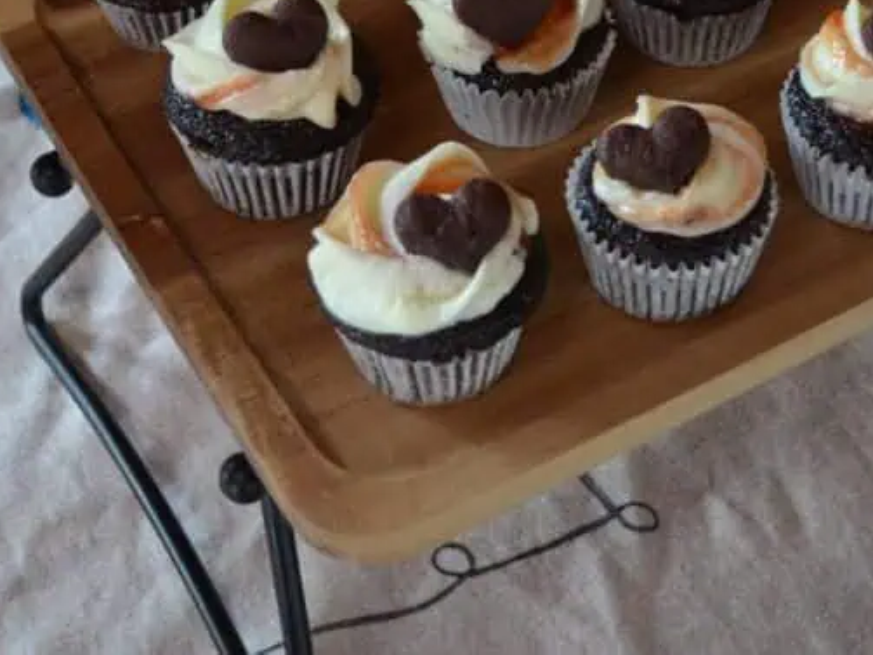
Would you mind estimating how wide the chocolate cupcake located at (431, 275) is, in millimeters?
Something like 48 millimeters.
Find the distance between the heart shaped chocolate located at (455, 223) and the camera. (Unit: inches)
20.6 inches, roughly.
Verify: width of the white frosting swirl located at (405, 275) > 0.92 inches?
yes
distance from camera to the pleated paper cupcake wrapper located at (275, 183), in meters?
It's about 0.562 meters away.
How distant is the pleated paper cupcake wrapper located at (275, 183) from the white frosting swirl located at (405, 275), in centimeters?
It comes to 5.0 centimeters.
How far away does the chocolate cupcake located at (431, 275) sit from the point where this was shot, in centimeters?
Maybe 52.5 centimeters.
